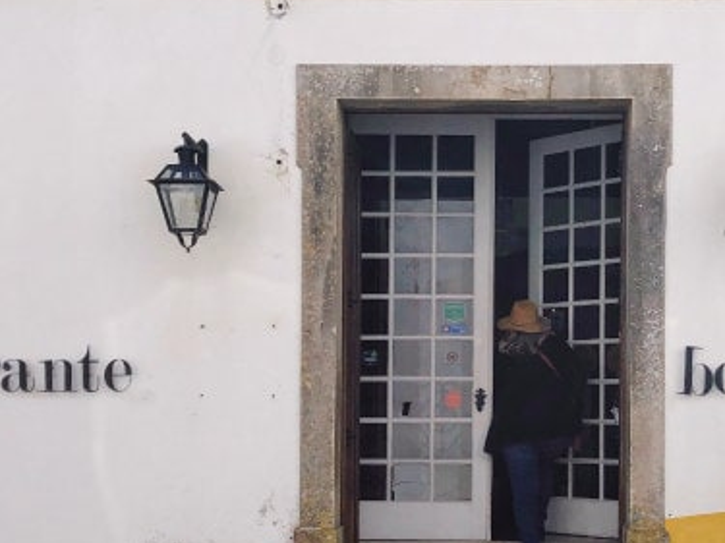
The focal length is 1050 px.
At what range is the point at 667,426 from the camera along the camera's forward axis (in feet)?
15.3

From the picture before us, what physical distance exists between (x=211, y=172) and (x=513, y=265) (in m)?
1.93

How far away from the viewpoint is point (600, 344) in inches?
221

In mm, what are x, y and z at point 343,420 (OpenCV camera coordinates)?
(-79, 681, 5001)

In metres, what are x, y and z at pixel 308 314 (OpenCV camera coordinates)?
(-0.23, 0.18, 4.82)

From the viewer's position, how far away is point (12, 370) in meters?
5.00

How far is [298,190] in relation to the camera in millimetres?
4778

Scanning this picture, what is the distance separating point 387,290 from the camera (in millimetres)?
5752

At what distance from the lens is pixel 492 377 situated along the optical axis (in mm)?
5653

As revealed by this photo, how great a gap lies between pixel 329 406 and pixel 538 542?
1.44 metres

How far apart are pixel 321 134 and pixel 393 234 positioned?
3.70ft

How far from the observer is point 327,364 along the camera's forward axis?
4.83 metres

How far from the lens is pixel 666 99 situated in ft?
14.9

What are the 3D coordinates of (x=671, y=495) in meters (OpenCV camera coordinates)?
(1.38, 1.00, 4.70)

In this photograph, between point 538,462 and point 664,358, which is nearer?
point 664,358

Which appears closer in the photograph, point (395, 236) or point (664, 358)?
point (664, 358)

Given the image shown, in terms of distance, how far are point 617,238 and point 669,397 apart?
1.10m

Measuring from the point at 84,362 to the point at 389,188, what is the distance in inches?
70.3

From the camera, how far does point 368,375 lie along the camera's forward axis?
5.80 m

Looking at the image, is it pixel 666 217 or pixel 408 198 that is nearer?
pixel 666 217

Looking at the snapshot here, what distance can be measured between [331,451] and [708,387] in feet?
5.62
